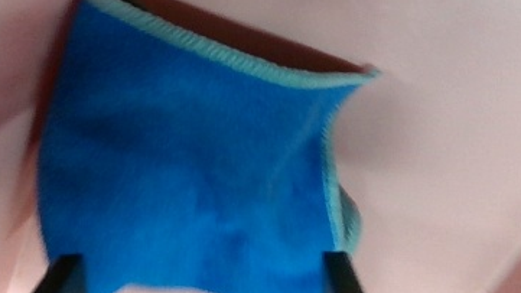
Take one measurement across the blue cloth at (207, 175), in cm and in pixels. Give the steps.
Physical size ≈ 13.7 cm
Endpoints: (45, 131), (359, 216)
Size in pixels = √((359 − 45)² + (216 − 131)²) = 325 px
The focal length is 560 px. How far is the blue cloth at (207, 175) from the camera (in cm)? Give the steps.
Distance from the camera = focal length × physical size / size in pixels = 560 × 13.7 / 325 = 23.6 cm
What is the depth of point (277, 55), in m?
0.23
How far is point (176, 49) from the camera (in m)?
0.19
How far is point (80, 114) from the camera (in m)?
0.21
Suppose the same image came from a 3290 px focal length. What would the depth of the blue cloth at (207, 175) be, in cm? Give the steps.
Distance from the camera = focal length × physical size / size in pixels = 3290 × 13.7 / 325 = 138.7 cm
